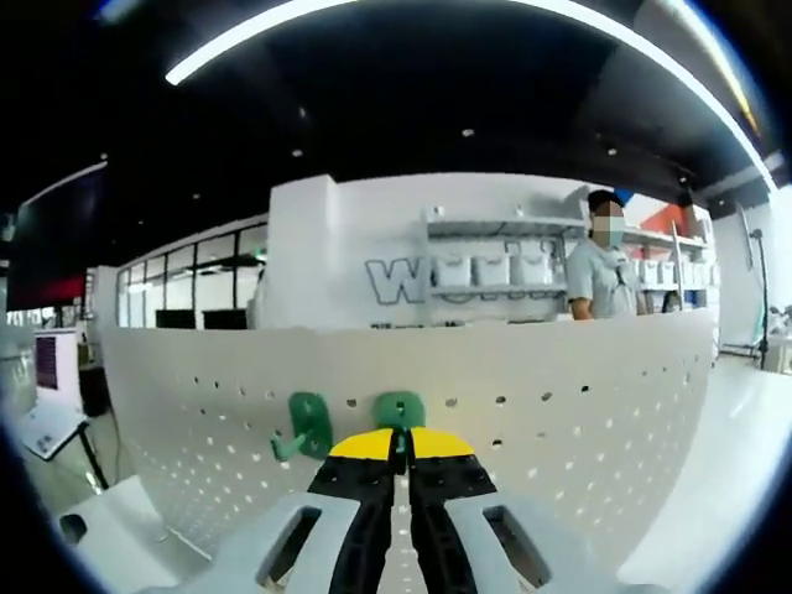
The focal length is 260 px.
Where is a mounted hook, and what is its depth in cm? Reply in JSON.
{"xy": [306, 421], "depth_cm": 13.2}
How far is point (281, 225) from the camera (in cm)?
250.1
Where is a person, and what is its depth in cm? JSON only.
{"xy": [608, 266], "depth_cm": 100.6}
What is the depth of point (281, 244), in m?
2.494
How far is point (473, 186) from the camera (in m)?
2.514
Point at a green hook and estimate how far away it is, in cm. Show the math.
Pixel: (399, 411)
Edge pixels: (371, 410), (425, 410)
Span in pixels = 425 - 371 = 54 px
True span ~ 2.7 cm
Depth = focal length * true span / span in pixels = 260 * 2.7 / 54 = 13.0 cm
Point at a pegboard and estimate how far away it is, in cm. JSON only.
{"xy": [557, 396], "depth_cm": 11.7}
